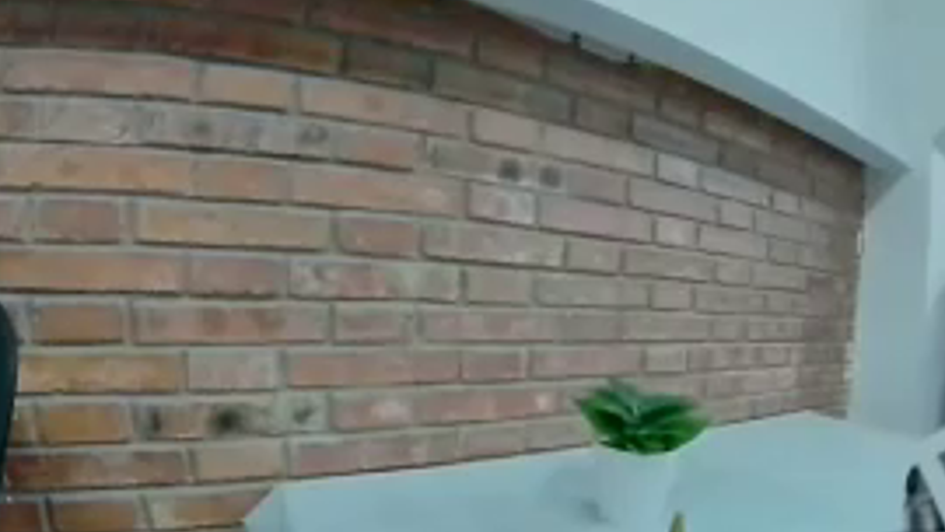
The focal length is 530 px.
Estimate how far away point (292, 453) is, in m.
0.64
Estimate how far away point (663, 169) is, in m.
0.92
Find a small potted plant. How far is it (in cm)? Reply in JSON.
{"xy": [638, 425], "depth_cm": 57.6}
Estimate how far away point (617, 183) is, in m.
0.87
